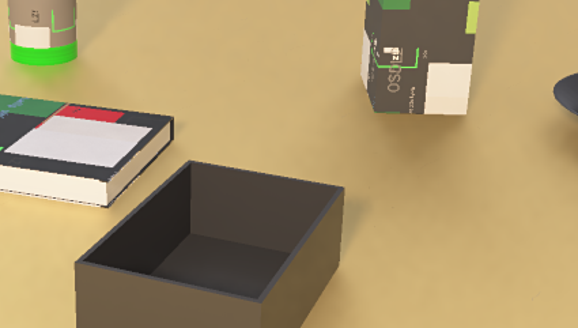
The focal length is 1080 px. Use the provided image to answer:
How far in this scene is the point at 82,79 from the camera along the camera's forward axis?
84.2 centimetres

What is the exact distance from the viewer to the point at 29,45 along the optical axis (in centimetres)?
86.4

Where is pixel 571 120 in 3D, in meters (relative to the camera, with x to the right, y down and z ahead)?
(0.204, -0.032, 0.804)

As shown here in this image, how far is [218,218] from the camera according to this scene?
588 mm

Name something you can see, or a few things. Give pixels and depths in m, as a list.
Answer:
- book (21, 146): 0.663 m
- tray (212, 251): 0.578 m

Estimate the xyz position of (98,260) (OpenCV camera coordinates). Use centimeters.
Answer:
(-8.7, 4.4, 48.8)

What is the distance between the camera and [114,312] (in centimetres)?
47.2

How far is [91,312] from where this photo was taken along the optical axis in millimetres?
477

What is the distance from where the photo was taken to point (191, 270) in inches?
21.95

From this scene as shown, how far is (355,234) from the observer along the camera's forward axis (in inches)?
24.13

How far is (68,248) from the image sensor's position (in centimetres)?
57.9

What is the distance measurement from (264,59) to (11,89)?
21.7 cm
